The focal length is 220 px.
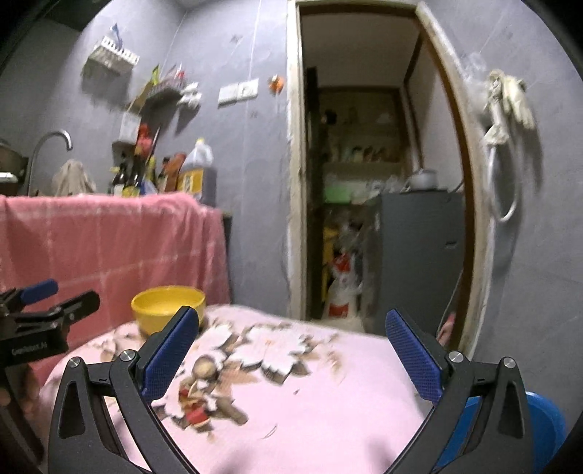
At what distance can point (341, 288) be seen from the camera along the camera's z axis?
1.578 m

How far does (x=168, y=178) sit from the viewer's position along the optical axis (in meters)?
0.665

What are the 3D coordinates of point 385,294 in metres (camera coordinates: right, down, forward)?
(0.475, 0.250, 1.018)

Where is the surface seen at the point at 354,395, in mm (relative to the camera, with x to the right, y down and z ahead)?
(69, 161, 192)

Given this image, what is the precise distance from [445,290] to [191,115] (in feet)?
4.834

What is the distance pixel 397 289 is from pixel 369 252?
34.8 centimetres

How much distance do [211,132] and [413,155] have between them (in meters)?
1.659

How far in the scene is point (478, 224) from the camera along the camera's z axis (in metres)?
0.606

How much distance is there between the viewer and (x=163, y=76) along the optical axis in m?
0.774

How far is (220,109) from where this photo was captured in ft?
2.488

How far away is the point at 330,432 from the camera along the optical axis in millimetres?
145

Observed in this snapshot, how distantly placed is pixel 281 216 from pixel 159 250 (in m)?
0.415

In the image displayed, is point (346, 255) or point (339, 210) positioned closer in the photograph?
point (346, 255)

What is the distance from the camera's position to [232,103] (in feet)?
2.447

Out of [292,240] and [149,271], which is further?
[292,240]

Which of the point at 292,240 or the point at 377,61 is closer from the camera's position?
the point at 292,240

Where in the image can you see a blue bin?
(543, 426)

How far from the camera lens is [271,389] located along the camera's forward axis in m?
0.216
